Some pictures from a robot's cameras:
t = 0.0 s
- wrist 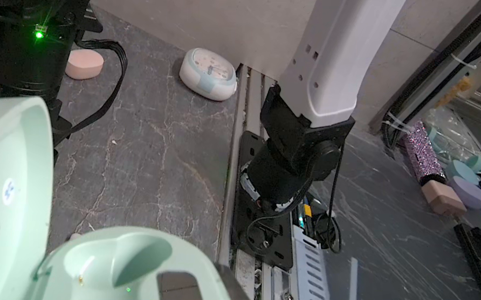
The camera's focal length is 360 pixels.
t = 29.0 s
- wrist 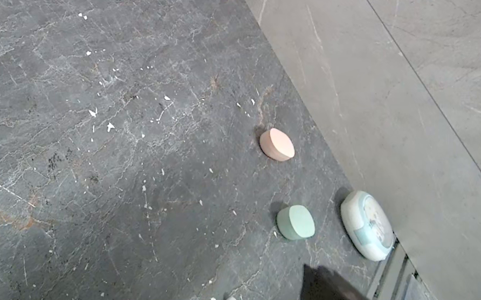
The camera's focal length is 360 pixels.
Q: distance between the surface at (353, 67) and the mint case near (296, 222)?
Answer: about 38.1 cm
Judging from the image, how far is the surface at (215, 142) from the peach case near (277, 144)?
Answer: about 11.8 cm
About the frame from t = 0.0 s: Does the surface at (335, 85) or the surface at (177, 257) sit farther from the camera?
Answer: the surface at (335, 85)
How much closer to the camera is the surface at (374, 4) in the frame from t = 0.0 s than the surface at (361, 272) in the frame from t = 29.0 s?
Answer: 38.2 cm
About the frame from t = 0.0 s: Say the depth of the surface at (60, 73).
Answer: about 21.1 cm
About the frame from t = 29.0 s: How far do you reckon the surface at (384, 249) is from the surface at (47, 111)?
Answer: about 59.5 cm
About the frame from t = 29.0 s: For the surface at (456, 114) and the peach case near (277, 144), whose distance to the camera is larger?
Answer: the surface at (456, 114)
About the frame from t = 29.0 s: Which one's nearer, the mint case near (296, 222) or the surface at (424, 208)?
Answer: the mint case near (296, 222)
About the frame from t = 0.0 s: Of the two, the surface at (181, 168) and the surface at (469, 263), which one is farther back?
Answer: the surface at (469, 263)
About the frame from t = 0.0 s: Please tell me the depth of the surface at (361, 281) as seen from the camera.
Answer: about 51.3 cm
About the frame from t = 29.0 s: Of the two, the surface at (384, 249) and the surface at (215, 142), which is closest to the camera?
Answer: the surface at (215, 142)
